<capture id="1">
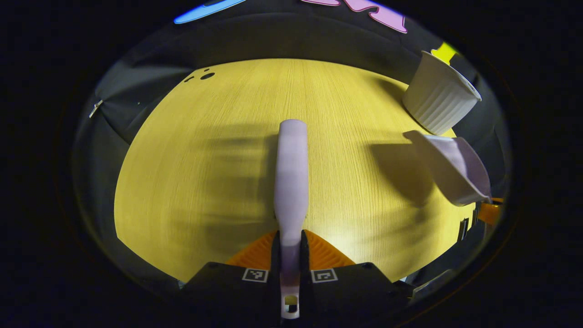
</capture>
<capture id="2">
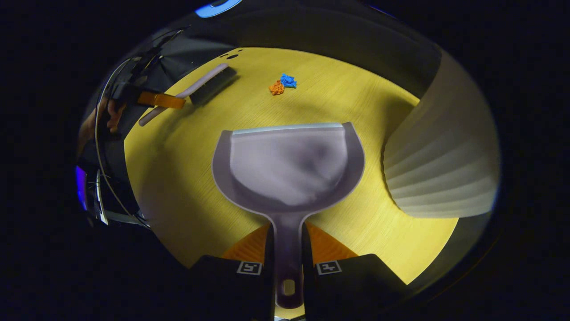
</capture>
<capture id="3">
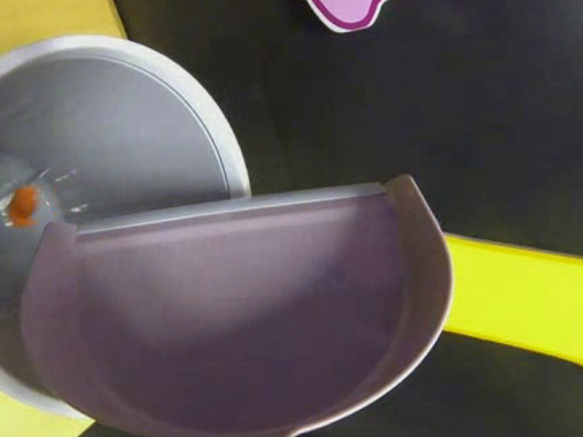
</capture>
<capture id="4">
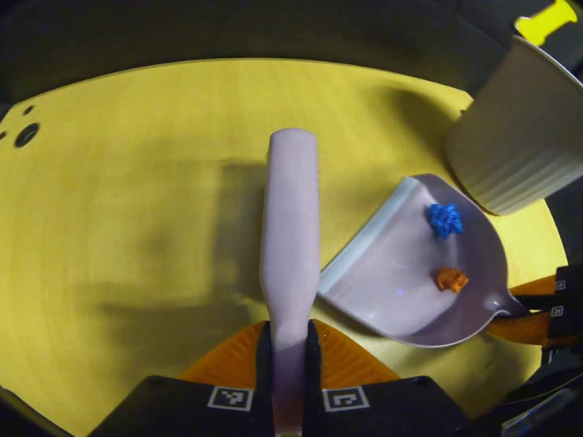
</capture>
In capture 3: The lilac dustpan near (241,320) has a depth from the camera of 17.0 centimetres.
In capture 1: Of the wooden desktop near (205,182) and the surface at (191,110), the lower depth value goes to the wooden desktop near (205,182).
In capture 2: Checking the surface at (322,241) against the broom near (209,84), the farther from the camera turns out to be the broom near (209,84).
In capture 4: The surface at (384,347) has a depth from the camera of 19.1 centimetres.
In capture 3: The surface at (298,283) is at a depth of 17.8 centimetres.
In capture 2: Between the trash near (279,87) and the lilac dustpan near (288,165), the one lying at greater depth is the trash.
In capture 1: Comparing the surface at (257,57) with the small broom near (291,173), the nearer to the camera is the small broom near (291,173).
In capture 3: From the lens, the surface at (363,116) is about 33.7 centimetres away.
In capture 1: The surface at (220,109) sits 28.1 centimetres from the camera.
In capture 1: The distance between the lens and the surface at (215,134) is 24.8 centimetres.
